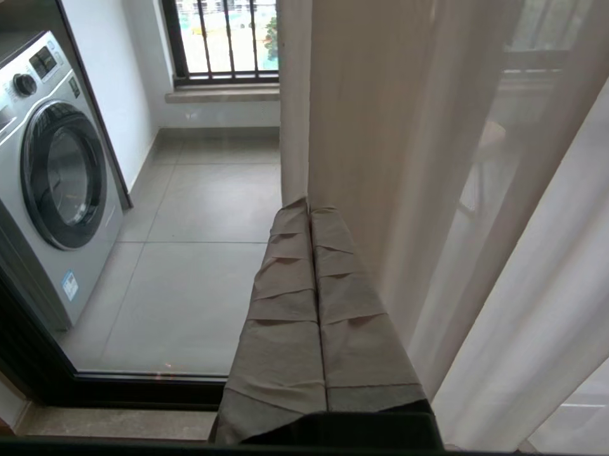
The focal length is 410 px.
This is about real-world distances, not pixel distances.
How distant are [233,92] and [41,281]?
128.1cm

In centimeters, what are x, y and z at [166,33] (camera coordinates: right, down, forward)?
(-65.9, -93.2, 191.0)

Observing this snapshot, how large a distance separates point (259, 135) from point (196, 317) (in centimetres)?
113.7

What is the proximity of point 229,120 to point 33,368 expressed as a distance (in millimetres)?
1463

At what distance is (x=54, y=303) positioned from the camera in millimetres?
1200

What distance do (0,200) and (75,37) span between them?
67.2 centimetres

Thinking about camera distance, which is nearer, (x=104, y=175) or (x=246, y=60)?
(x=104, y=175)

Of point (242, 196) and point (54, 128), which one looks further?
point (242, 196)

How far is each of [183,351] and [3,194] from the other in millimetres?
691

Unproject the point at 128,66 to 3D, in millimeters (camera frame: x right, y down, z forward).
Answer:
(-775, -710, 1747)

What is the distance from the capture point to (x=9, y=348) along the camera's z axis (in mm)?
973

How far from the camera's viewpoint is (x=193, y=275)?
1521mm

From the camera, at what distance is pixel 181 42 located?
77.11 inches

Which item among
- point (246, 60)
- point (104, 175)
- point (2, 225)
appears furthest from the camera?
point (246, 60)

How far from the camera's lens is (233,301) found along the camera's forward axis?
1.442 meters

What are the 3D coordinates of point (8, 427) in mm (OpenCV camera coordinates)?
(-793, 535, 1023)

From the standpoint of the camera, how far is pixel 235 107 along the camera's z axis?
2065 mm

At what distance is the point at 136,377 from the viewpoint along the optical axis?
1132 millimetres

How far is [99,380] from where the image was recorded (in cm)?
113.2

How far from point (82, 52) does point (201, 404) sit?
1237 millimetres

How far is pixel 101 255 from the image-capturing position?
1454 millimetres

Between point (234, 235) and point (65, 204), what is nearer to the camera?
point (65, 204)

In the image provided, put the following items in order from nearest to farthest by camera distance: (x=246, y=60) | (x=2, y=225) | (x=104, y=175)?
1. (x=2, y=225)
2. (x=104, y=175)
3. (x=246, y=60)
